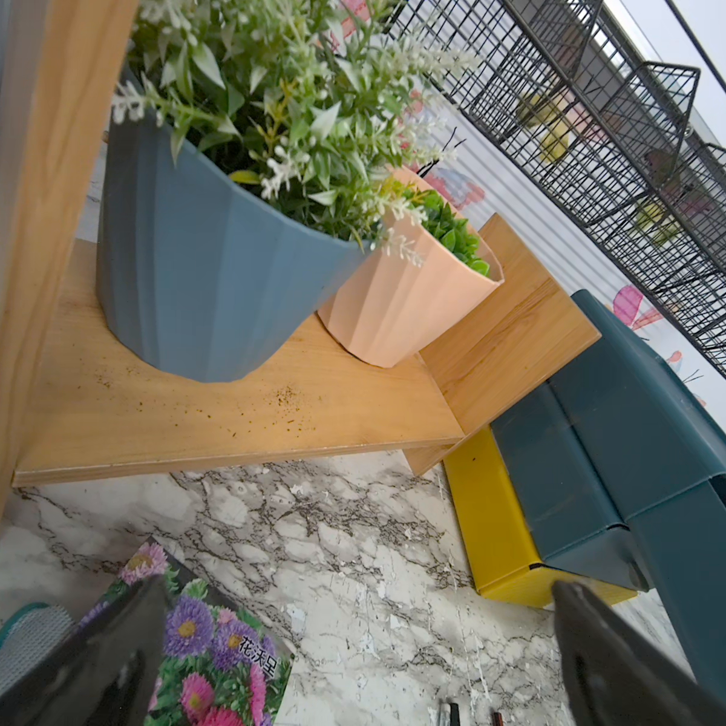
1. Which way should you move, and how far in each direction, so you point directly at the flower seed packet?
70 millimetres to the left / 142 millimetres down
